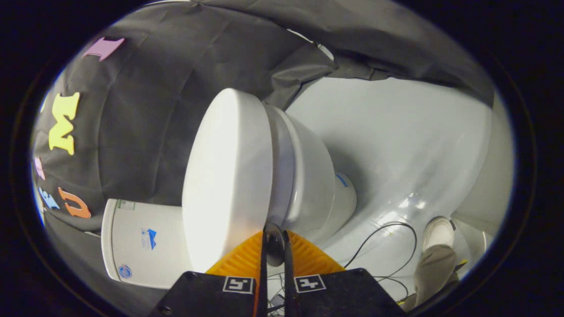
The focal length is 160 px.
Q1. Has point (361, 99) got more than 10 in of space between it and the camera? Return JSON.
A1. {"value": true}

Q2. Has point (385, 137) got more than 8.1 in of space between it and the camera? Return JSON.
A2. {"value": true}

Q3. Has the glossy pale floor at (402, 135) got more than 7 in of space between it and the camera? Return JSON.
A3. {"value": true}

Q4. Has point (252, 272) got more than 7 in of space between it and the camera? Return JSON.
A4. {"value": false}

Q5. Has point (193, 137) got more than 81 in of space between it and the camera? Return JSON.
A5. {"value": false}

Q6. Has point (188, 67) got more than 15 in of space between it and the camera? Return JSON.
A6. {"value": true}

